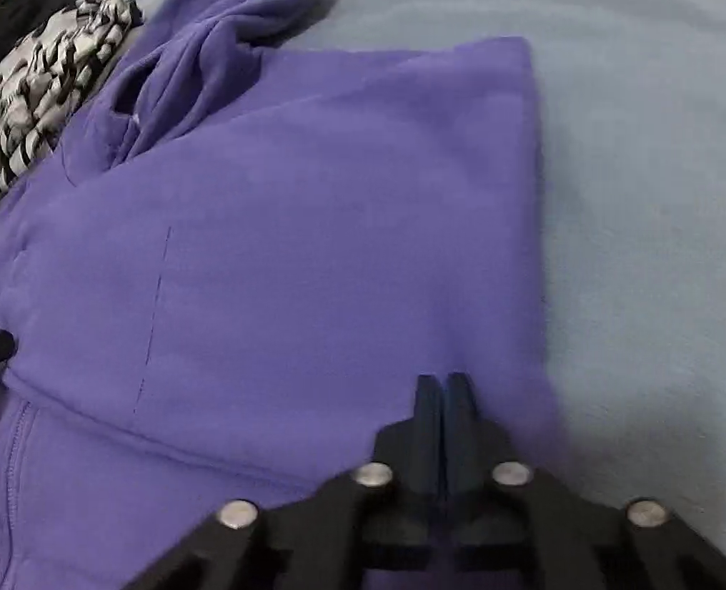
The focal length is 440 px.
**does the spot at pixel (499, 274) exceed 8 centimetres in distance from the camera
True or false?**
true

**how far the spot at pixel (429, 413) from the spot at pixel (504, 51)
Report lengths in cm. Round it. Don't use digits.**
sixteen centimetres

**Checking: how far is the spot at pixel (652, 99) from my camera right now, in cm? Round it. Don't use digits.**
fifteen centimetres

**From where this photo was taken, how far away is the spot at pixel (724, 26), in cm? Round it. Don't use digits.**
sixteen centimetres

**Depth reading at the spot at pixel (429, 413), in cm? Round it. Don't use digits.**
ten centimetres

**Quick check: how far is the spot at pixel (724, 26) from the spot at pixel (714, 379), in cm? Round it. Don't use digits.**
twenty-three centimetres

**Need to know the nearer one: the spot at pixel (338, 161) or the spot at pixel (714, 379).**
the spot at pixel (714, 379)

**How much is the distance from the spot at pixel (499, 274) to the spot at pixel (652, 99), in cm? Round it. Don't use digits.**
twelve centimetres

